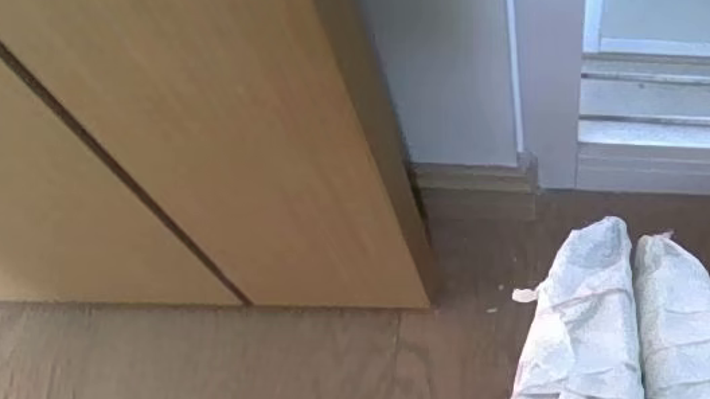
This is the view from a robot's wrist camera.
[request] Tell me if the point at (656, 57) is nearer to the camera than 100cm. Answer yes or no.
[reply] yes
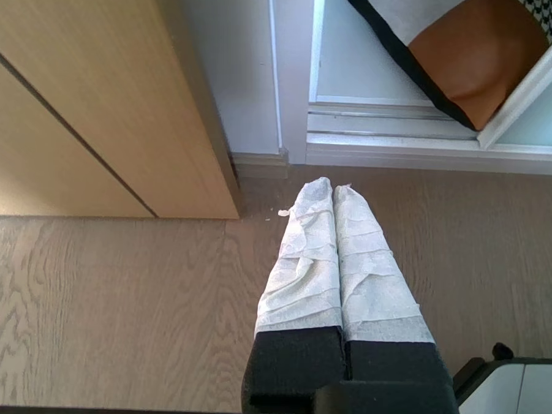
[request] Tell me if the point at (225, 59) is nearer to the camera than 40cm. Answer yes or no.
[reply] no
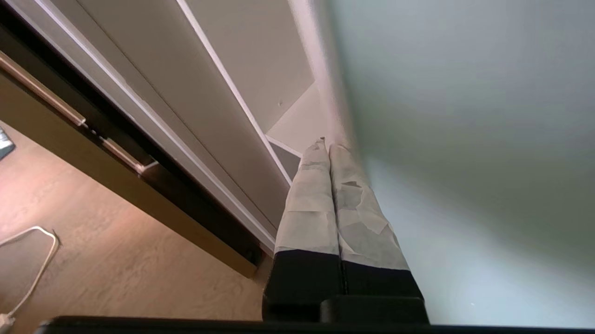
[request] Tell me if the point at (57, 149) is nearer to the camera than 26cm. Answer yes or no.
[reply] no
